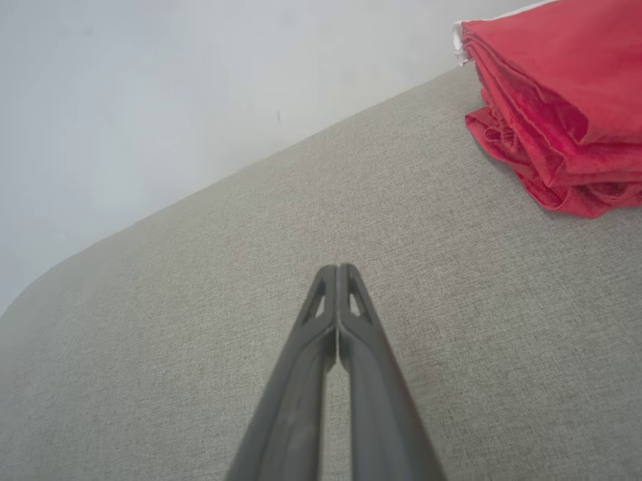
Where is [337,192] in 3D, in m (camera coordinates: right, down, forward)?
(0.016, -0.044, 0.300)

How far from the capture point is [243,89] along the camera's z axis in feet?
1.925

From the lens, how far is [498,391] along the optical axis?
0.464 ft

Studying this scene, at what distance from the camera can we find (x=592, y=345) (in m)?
0.134

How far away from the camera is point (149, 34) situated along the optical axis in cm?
54.0

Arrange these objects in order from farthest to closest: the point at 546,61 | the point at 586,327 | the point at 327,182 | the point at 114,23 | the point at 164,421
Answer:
the point at 114,23, the point at 327,182, the point at 164,421, the point at 546,61, the point at 586,327

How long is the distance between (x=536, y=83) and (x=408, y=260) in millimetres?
119

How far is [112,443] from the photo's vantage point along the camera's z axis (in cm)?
23.0

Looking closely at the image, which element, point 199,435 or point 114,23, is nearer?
point 199,435

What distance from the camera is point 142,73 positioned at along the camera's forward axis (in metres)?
0.575

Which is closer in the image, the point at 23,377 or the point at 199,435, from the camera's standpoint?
the point at 199,435

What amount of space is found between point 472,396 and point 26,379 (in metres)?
0.409

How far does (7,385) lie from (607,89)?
21.55 inches

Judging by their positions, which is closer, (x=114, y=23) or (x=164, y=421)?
(x=164, y=421)

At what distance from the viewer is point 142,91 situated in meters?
0.593

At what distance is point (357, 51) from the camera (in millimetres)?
543

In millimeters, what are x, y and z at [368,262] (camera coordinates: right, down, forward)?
(34, 15, 226)

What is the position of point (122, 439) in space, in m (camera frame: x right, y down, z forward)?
(-0.138, 0.139, 0.227)

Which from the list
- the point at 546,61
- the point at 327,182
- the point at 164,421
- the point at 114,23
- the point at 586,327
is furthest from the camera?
the point at 114,23

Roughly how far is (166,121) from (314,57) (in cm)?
28.6

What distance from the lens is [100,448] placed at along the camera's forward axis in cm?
23.1

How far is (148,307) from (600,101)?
36.1 cm

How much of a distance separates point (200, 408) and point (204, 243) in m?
0.178
